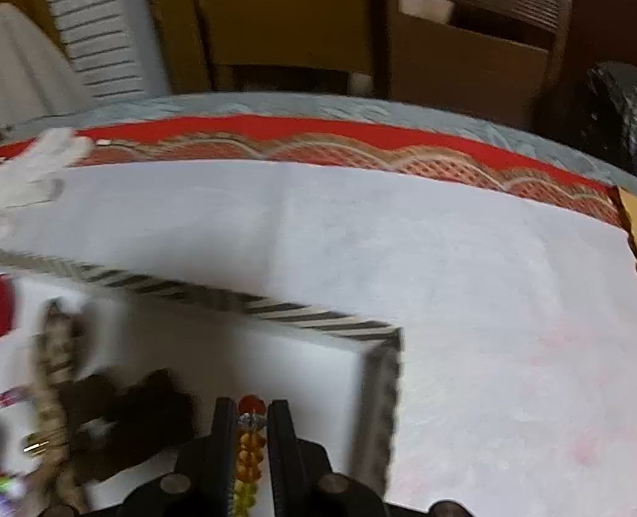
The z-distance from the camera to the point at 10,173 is 0.292 meters.
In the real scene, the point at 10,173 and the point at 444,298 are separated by 0.418 meters, point to point.
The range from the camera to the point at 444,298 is 0.233 meters.
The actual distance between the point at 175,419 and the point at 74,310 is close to 0.111 meters.
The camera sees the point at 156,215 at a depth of 0.265 meters.
